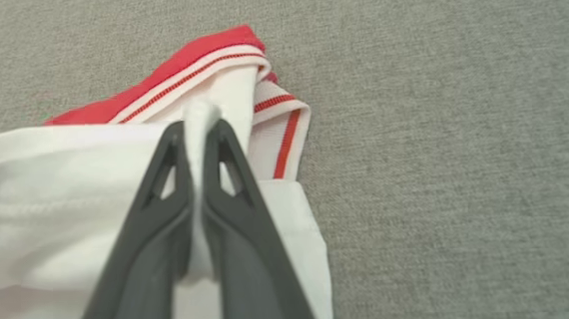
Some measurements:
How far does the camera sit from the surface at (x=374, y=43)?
20.9 cm or so.

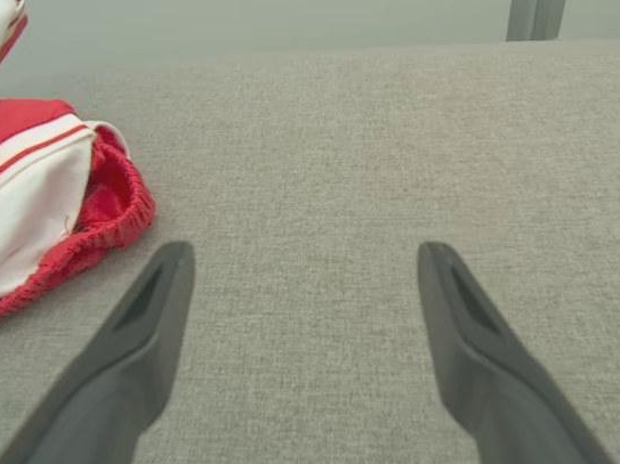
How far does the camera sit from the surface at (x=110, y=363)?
7.5 cm or so.

